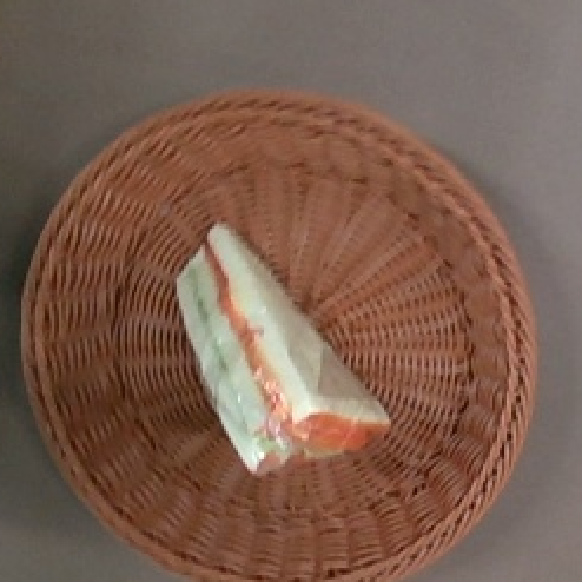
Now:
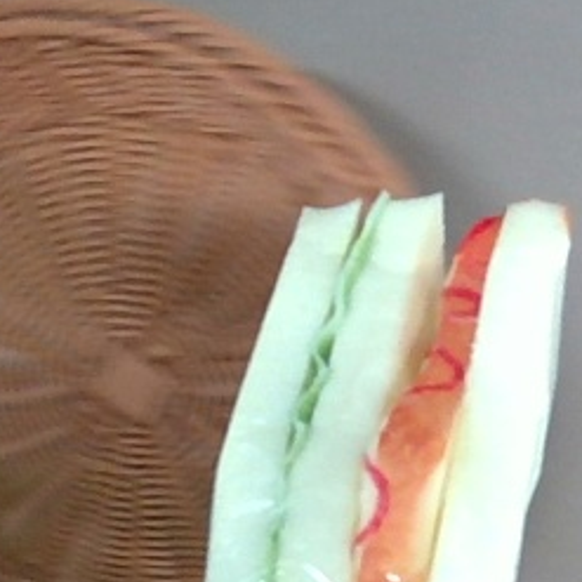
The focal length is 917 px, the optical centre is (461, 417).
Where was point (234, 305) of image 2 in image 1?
[364, 294]
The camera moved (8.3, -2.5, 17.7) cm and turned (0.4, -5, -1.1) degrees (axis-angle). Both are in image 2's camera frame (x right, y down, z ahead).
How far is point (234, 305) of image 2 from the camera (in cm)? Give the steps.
In image 1: (364, 294)
Lens distortion: small
Without the rotation = (364, 294) rotated by (-0.4, 5, 1.1) degrees = (447, 300)
Shift in x = 447 − 234 = 213 px
Pixels from centre = 447 − 461 = -14 px
Depth = (focal length × move right − pixels from centre × move ahead) ÷ shift = (917 × 8.3 − (-14) × 17.7) ÷ 213 = (7611.1 − (-247.8)) ÷ 213 = 7858.9 ÷ 213 = 36.9 cm
